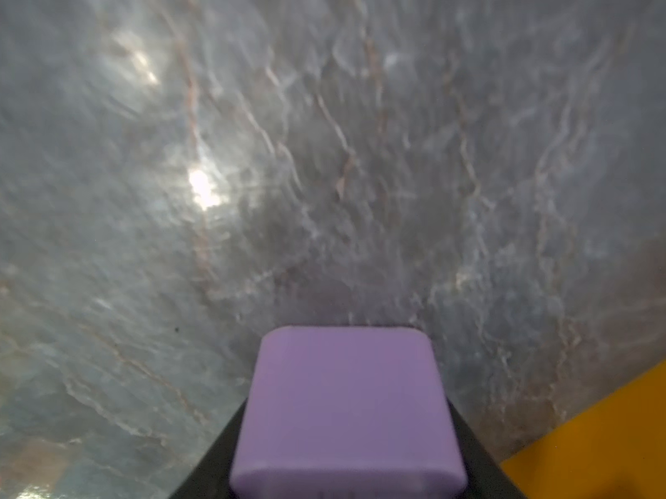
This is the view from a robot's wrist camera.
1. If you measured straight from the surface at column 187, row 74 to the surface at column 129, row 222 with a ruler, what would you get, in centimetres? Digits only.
3.2
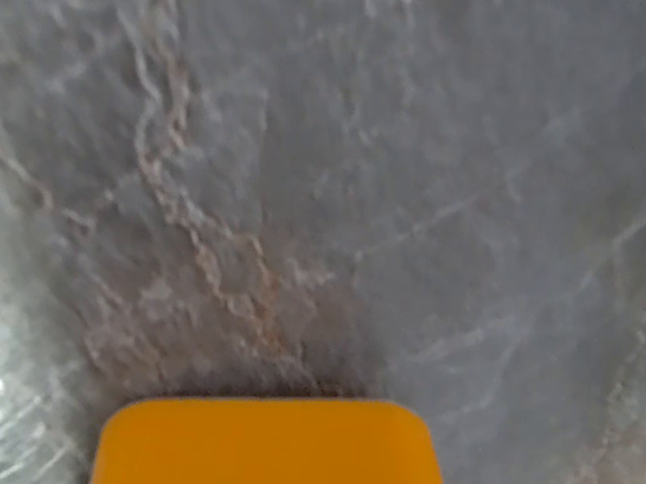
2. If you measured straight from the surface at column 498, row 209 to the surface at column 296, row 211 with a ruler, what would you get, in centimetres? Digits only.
2.9
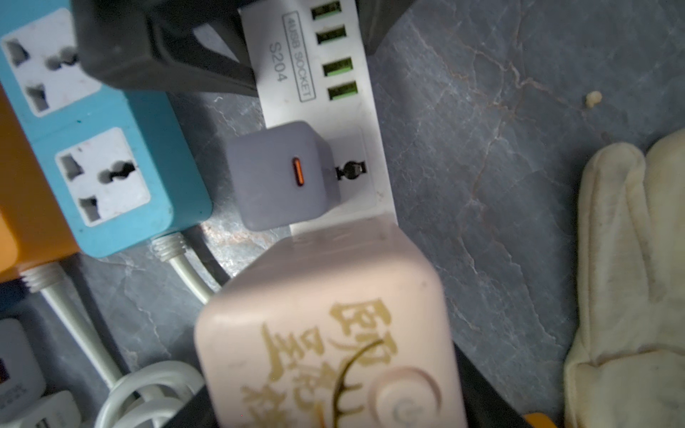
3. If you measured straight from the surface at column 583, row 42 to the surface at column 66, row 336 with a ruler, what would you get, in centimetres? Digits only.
33.6
